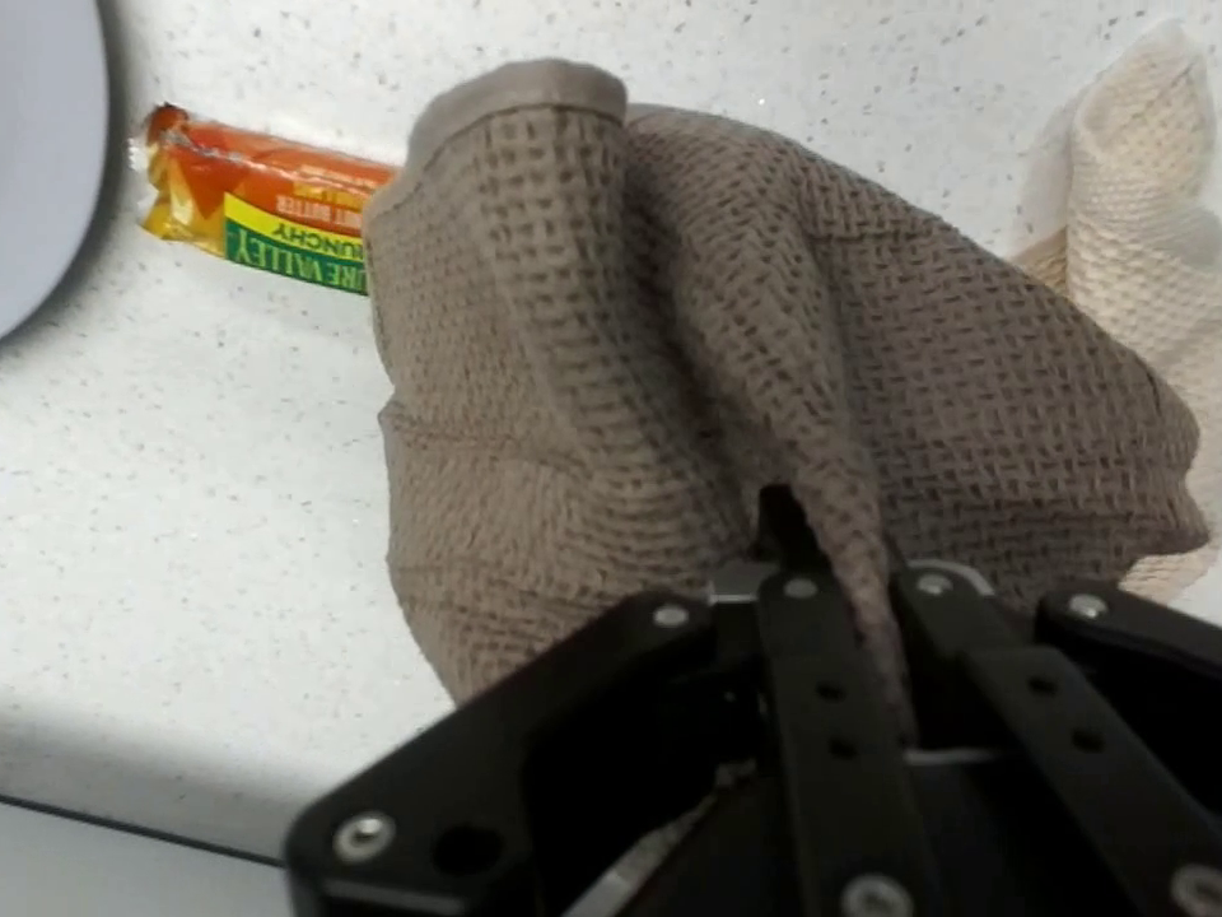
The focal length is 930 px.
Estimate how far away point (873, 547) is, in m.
0.134
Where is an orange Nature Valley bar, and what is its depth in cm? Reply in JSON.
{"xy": [261, 195], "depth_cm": 29.0}
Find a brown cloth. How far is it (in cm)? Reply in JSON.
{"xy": [884, 373], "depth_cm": 17.1}
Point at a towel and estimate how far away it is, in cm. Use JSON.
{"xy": [1143, 263], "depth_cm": 30.5}
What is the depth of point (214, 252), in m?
0.302
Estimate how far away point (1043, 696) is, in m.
0.095
